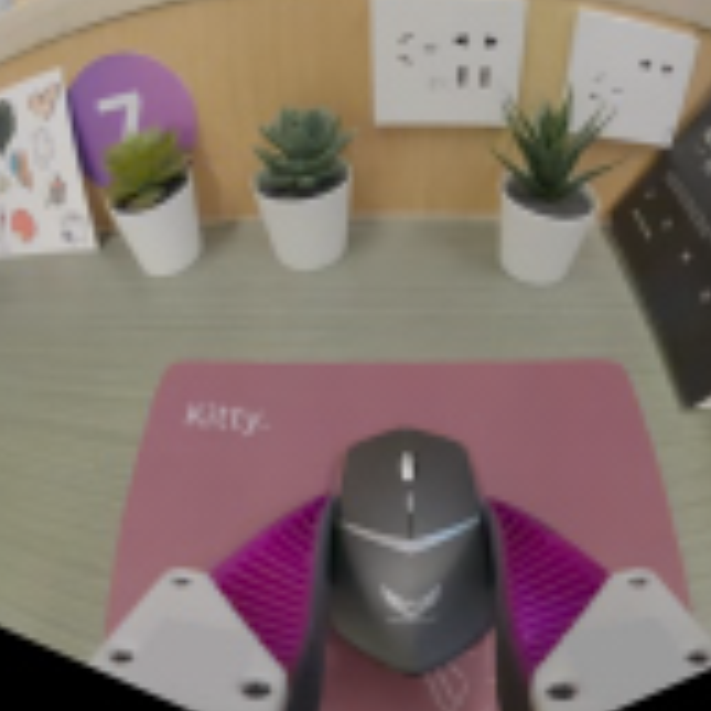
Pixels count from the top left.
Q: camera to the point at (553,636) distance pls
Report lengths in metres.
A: 0.079 metres
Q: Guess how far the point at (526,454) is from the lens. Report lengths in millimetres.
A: 217 millimetres
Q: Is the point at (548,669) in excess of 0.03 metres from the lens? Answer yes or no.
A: yes
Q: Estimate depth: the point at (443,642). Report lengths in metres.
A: 0.121 metres
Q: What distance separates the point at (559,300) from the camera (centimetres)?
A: 27.9 centimetres
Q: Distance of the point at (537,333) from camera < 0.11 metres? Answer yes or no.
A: no
